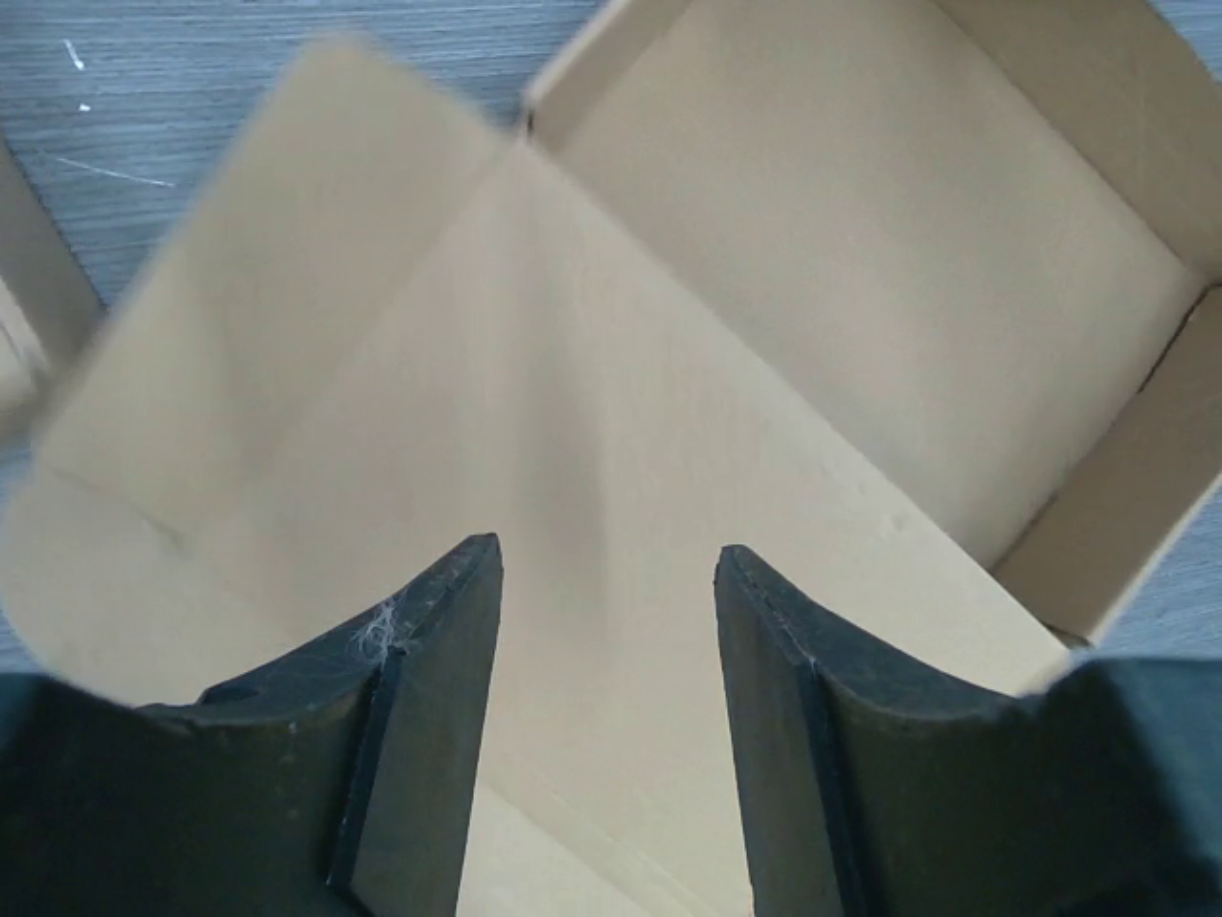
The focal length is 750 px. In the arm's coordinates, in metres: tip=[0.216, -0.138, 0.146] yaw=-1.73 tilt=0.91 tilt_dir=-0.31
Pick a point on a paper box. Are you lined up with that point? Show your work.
Paper box: pixel (944, 209)
Going straight down, the gripper lands at: (534, 509)
Error right in the picture: about 0.169 m
Error up in the picture: about 0.126 m
Picture right, in the arm's axes = (cos(yaw), sin(yaw)) = (cos(-1.73), sin(-1.73)) = (-0.159, -0.987)
Picture up, in the arm's axes = (-sin(yaw), cos(yaw)) = (0.987, -0.159)
Move = error right * picture right + error up * picture up = 0.169 * (-0.159, -0.987) + 0.126 * (0.987, -0.159) = (0.097, -0.187) m
Target = tip + move = (0.216, -0.138) + (0.097, -0.187) = (0.313, -0.325) m
Distance to move = sqrt(0.097^2 + (-0.187)^2) = 0.211 m
Lined up (within 0.02 m)? 0.211 >= 0.02, so no
